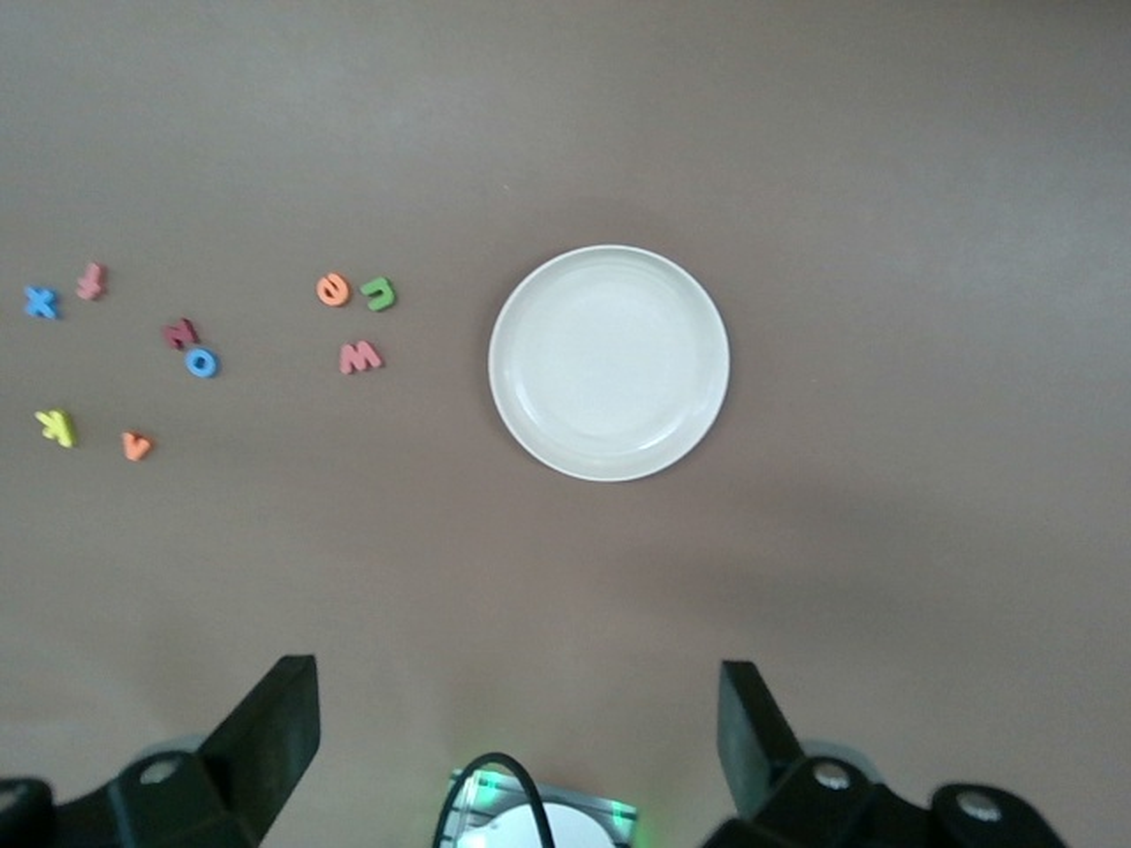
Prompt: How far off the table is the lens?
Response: ~59.0 cm

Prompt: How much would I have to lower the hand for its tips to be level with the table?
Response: ~44.5 cm

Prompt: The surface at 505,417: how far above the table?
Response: ~2.2 cm

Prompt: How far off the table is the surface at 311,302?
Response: ~0.0 cm

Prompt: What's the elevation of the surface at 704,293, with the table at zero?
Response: ~2.4 cm

